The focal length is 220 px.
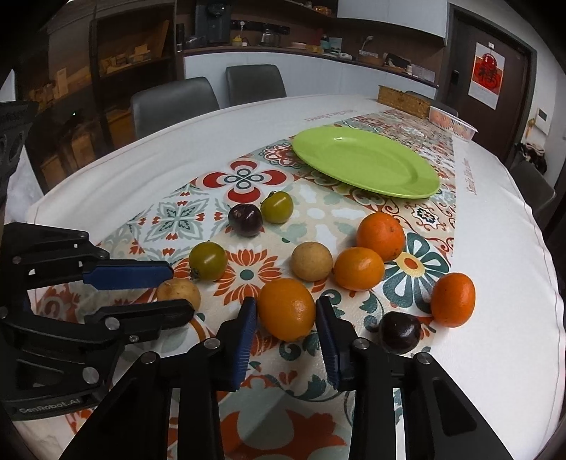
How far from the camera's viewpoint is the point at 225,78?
0.857 m

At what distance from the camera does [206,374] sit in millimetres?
61

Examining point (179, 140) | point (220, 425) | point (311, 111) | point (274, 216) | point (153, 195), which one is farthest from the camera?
point (311, 111)

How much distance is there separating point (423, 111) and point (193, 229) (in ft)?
3.513

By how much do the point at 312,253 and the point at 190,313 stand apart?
83mm

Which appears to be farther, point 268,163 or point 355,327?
point 268,163

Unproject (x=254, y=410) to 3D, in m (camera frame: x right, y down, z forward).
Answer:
(-0.017, 0.090, 0.092)

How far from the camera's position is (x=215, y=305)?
0.136 m

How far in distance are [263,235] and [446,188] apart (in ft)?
0.994

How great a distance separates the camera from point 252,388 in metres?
0.101

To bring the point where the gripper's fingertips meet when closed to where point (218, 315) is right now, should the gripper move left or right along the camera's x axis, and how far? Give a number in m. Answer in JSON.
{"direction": "left", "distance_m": 0.045}

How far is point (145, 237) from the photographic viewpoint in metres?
0.174

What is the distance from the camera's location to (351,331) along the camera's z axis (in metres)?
0.088

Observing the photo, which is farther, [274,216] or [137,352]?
[274,216]

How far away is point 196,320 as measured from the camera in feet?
0.417

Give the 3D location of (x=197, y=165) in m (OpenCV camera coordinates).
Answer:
(-0.121, -0.107, 0.267)

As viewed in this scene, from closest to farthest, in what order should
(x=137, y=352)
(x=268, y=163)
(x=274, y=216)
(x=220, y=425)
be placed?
(x=220, y=425)
(x=137, y=352)
(x=274, y=216)
(x=268, y=163)

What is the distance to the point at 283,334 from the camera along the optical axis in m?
0.109

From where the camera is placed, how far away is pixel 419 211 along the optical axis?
21.9 cm

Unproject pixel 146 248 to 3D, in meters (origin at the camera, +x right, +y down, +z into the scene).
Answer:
(-0.124, 0.005, 0.165)

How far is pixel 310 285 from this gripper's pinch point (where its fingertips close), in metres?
0.027

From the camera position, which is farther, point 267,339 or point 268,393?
point 267,339

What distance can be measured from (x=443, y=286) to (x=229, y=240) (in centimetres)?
16.8

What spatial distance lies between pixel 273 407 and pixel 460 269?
201 millimetres

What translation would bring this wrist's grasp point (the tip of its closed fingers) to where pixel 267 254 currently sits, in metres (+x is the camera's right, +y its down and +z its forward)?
(-0.016, -0.028, 0.039)

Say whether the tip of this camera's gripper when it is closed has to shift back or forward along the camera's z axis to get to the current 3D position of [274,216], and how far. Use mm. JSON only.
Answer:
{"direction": "forward", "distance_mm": 49}

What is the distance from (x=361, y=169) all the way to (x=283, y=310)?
0.226 metres
